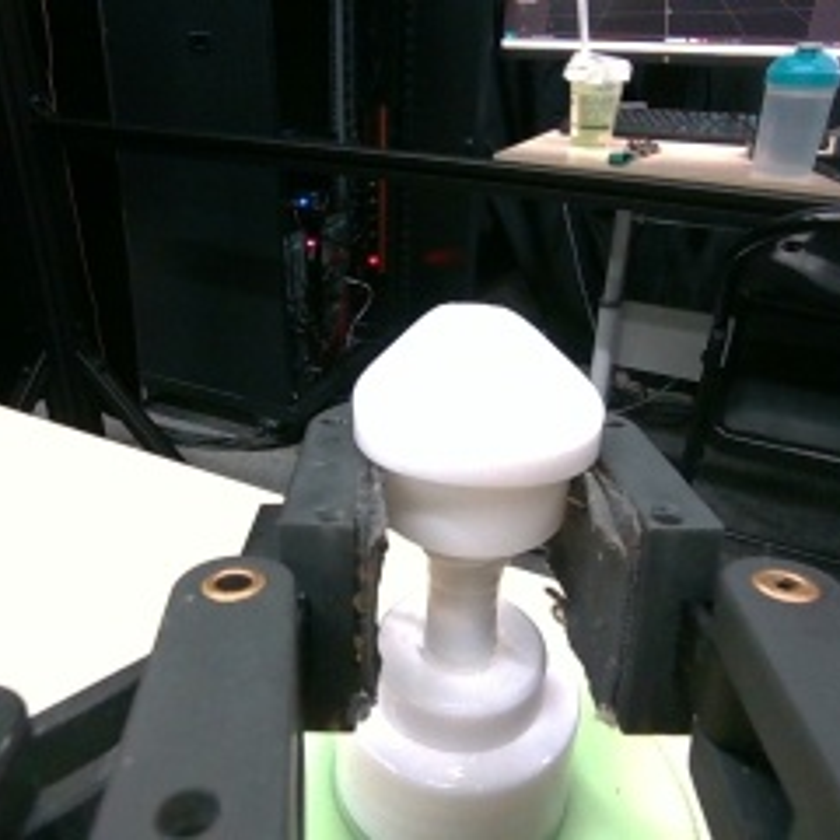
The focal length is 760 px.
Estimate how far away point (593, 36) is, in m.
1.344
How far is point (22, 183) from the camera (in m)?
1.365
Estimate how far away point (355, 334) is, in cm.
210.7
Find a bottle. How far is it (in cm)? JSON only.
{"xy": [803, 78], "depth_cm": 94.5}
